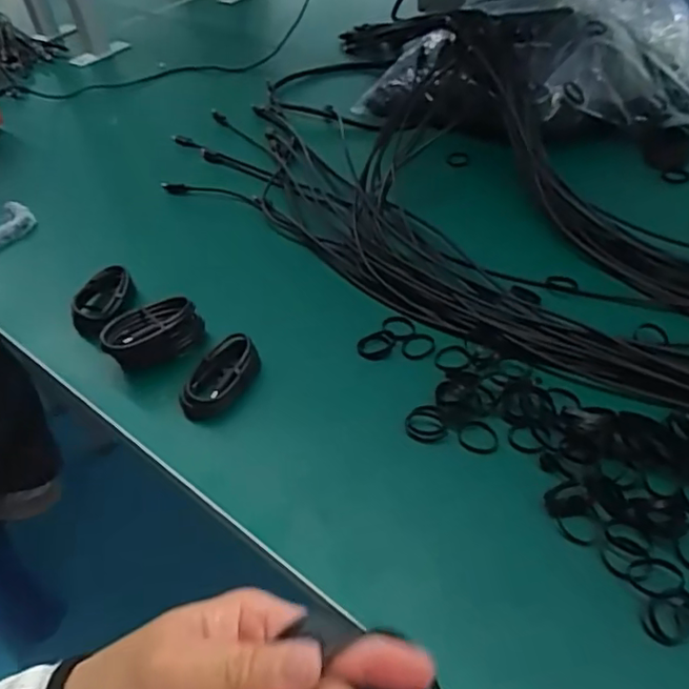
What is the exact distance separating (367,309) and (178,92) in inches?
22.02

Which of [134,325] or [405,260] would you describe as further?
[405,260]

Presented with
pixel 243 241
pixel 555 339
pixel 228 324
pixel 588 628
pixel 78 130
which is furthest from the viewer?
pixel 78 130

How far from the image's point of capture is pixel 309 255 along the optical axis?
0.593 m

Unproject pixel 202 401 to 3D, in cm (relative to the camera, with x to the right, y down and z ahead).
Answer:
(-10.3, 4.1, 45.6)

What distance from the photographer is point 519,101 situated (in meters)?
0.656

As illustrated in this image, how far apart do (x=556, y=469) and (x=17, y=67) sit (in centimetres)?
101.3

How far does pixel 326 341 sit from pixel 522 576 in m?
0.230

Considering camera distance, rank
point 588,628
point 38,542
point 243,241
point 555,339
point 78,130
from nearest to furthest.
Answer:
point 588,628 → point 555,339 → point 243,241 → point 78,130 → point 38,542

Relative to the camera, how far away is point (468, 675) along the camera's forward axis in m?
0.345

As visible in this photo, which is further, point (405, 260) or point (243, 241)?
point (243, 241)

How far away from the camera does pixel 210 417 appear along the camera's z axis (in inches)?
18.17

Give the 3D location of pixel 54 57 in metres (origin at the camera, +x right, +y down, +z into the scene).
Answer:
(-0.460, -0.455, 0.997)

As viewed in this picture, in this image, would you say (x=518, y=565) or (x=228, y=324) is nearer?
(x=518, y=565)

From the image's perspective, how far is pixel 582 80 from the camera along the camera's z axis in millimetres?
639

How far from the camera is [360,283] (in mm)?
554

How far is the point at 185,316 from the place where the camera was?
495 mm

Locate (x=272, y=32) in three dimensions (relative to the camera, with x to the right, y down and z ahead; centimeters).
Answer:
(-11.9, -52.1, 104.9)

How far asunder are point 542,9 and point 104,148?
566 millimetres

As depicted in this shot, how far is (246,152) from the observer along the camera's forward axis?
74.2 cm

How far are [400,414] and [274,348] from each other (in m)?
0.126

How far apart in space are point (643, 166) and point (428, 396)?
1.254 feet

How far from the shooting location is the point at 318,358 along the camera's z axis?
1.642ft
